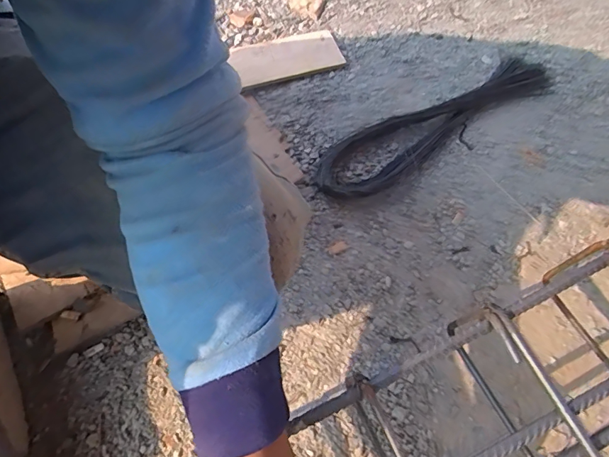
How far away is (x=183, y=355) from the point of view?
22.8 centimetres

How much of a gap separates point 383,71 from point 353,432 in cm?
55.9

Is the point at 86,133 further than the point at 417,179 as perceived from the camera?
No

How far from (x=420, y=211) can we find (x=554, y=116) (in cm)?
29.1

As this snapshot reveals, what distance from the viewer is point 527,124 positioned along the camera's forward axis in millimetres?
678

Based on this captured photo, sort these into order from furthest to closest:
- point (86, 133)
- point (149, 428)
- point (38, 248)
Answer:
point (149, 428)
point (38, 248)
point (86, 133)

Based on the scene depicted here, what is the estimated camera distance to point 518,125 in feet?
2.218

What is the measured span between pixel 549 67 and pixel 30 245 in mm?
789

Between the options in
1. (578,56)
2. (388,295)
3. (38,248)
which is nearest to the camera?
(38,248)

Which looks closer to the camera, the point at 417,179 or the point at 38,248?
the point at 38,248

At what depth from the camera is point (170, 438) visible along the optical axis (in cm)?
47.2

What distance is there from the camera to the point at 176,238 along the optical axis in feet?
0.738

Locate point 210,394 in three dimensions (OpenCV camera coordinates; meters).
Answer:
(-0.050, 0.088, 0.220)

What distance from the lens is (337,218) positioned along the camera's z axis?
60.2 centimetres

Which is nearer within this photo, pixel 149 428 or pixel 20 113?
pixel 20 113

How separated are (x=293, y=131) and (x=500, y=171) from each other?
0.315m

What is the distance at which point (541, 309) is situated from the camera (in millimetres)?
563

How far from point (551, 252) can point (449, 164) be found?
184 mm

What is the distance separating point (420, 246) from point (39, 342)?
522 mm

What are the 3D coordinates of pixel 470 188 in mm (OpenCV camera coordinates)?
(241, -58, 629)

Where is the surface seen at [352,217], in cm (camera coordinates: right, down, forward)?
(6.7, -1.6, 60.3)

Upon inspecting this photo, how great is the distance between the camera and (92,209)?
0.288m

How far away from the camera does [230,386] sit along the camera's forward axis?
0.219 m
